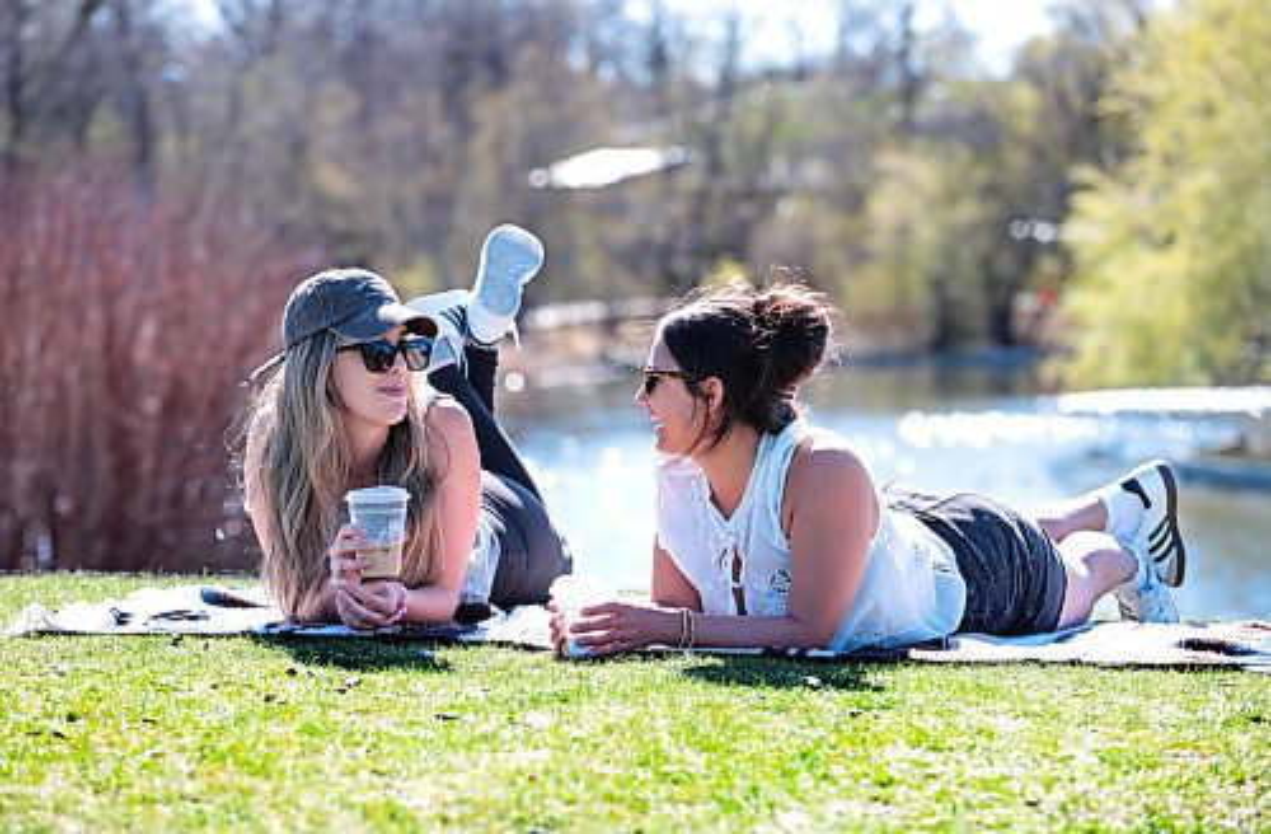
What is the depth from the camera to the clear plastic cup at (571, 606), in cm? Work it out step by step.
Edges: (582, 575), (582, 659)
Real size across the line of sight ≈ 20.5 cm
Size in pixels = 659 − 575 = 84 px
Focal length ≈ 3750 px
Depth = focal length × real size ÷ size in pixels = 3750 × 20.5 ÷ 84 = 915.2 cm
